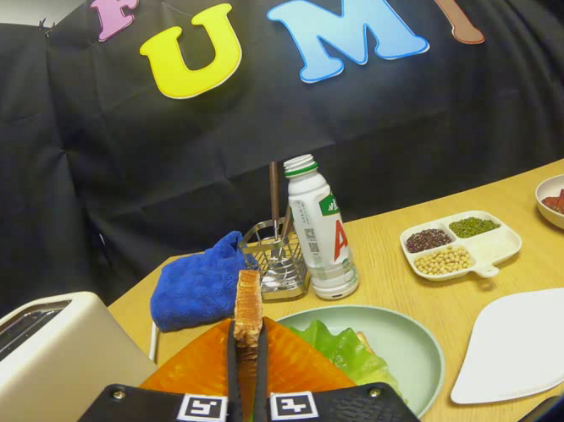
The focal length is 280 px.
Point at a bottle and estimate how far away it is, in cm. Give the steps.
Pixel: (322, 231)
Edges: (297, 234), (341, 221)
Size in pixels = √((341 − 297)² + (234 − 221)²) = 46 px
Actual size ≈ 5.3 cm
Distance from the camera = focal length × actual size / size in pixels = 280 × 5.3 / 46 = 32.3 cm
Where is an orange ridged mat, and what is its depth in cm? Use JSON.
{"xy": [199, 366], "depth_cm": 8.9}
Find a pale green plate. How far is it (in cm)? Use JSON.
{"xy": [415, 345], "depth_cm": 17.7}
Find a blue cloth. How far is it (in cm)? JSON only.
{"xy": [197, 290], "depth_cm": 36.3}
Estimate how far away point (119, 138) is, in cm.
76.4
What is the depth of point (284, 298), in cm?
36.9
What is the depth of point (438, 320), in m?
0.207
